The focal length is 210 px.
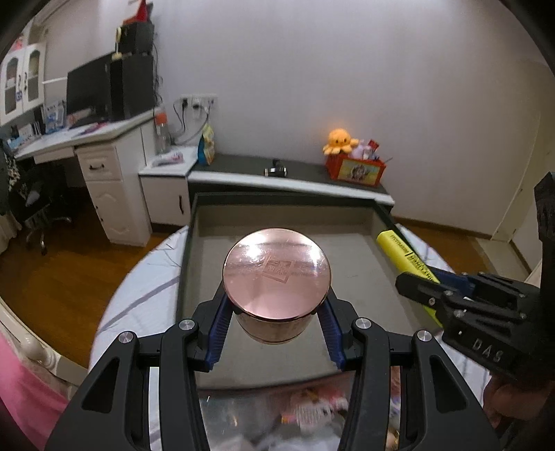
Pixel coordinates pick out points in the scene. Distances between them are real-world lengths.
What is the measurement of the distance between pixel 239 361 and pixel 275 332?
120 millimetres

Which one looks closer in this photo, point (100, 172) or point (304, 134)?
point (100, 172)

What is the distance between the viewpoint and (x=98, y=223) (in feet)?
4.006

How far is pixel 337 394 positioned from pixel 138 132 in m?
1.262

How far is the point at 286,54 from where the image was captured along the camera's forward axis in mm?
916

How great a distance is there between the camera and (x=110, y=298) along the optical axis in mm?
839

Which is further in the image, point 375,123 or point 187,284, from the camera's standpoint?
point 375,123

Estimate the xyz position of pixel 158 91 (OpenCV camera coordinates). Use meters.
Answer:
(-0.724, -0.872, 1.010)

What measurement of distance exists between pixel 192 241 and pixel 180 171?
93.1cm

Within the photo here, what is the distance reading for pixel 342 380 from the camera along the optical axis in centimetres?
15.4

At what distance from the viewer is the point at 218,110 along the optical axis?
113.6 centimetres

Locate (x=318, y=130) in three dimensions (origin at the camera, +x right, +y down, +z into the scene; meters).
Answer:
(0.286, -0.613, 1.220)

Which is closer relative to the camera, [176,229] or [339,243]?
[339,243]

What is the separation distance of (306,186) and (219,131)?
664mm

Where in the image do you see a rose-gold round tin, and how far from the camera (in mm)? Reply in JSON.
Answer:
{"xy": [276, 278], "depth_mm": 87}

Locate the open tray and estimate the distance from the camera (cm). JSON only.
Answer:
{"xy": [361, 264], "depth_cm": 28.5}

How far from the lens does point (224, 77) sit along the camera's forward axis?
3.289 feet

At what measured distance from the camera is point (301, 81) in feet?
3.368

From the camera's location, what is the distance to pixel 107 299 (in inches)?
32.63
